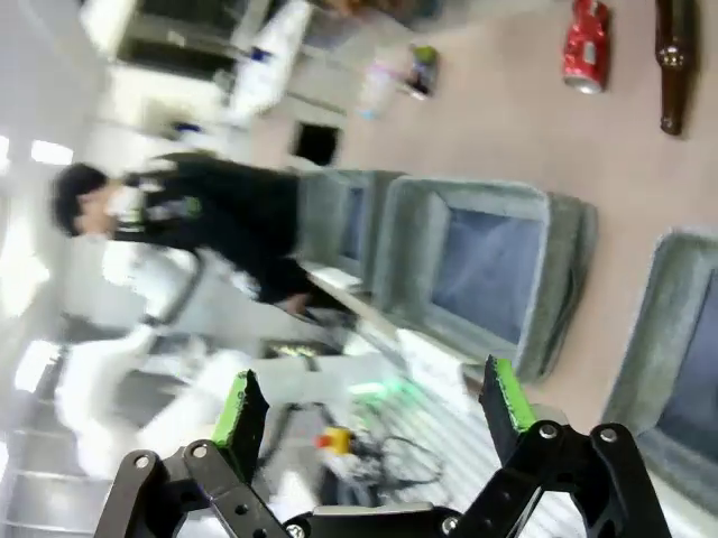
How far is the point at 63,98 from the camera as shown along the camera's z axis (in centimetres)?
353.5

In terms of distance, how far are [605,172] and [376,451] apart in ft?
2.614

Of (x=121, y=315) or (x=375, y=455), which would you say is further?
(x=121, y=315)

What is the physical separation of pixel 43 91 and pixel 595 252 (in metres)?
4.598

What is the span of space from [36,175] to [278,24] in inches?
127.12

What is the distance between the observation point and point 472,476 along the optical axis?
0.693 m

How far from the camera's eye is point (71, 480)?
2514 mm

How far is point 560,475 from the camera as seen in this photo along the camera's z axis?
9.0cm

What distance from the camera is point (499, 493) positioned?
0.254 feet

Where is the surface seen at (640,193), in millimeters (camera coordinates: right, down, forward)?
(306, -91, 365)

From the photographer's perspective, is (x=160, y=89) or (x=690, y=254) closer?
(x=690, y=254)

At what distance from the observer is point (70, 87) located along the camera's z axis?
12.080ft

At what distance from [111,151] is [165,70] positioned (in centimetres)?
144.9

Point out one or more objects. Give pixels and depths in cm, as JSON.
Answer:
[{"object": "basket", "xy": [662, 337], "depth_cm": 30.9}, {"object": "red can", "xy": [586, 46], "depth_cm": 37.5}]

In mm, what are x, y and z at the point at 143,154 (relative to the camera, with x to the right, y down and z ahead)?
(-3160, -1791, 5203)

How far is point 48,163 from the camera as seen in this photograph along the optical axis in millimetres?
3596

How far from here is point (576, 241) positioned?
1.329 ft
